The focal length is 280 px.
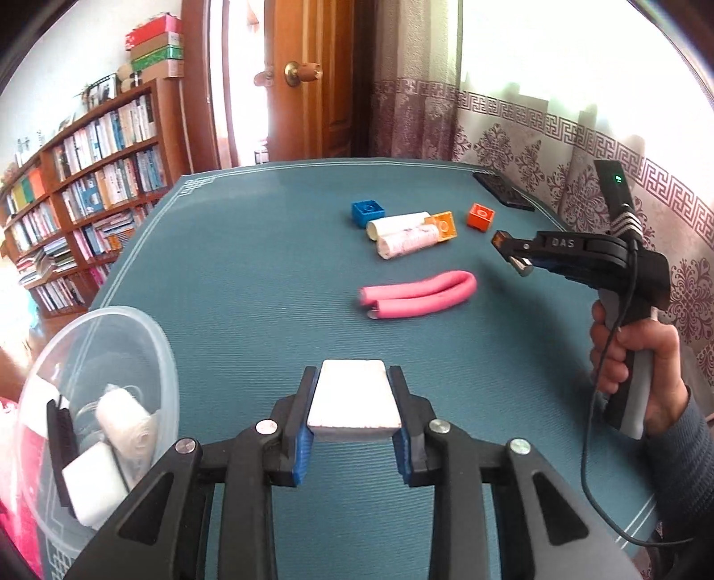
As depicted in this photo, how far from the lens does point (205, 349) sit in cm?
20.4

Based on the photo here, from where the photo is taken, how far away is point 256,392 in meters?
0.181

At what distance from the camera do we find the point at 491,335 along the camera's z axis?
22.2 centimetres

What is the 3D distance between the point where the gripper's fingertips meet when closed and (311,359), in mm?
79

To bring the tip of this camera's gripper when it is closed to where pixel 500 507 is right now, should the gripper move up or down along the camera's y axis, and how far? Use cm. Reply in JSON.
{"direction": "down", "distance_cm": 2.2}

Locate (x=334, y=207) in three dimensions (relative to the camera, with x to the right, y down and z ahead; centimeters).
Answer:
(-2.4, -13.7, 37.1)

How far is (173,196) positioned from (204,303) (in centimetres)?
34.9

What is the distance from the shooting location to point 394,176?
1.561ft

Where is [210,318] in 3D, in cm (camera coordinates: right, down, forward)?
(-12.9, 1.3, 22.6)

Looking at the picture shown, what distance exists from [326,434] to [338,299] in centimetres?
17.2

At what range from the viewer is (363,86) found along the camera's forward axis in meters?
0.796

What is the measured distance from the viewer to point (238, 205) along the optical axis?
0.382 meters

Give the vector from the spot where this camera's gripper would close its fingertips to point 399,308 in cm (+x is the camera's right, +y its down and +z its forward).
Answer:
(3.9, -3.1, 9.2)

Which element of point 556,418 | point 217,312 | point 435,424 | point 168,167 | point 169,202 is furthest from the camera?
point 168,167

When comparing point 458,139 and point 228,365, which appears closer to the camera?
point 228,365

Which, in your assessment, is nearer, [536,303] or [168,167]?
[536,303]

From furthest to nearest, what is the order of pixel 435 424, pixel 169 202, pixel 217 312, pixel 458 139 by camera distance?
1. pixel 458 139
2. pixel 169 202
3. pixel 217 312
4. pixel 435 424

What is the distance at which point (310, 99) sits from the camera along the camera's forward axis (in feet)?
1.957

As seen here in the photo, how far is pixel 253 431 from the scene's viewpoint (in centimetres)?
7.3

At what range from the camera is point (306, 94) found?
1.862ft

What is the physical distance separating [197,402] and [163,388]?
3.7cm

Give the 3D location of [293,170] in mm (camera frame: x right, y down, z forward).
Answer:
(-115, -267, 490)

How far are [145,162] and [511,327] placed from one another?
4.528 ft

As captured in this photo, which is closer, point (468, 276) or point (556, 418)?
point (556, 418)

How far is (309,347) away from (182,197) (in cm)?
42.8

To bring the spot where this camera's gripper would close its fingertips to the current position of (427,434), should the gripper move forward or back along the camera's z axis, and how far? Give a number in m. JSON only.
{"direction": "back", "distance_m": 0.056}

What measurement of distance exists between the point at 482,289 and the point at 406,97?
60.7cm
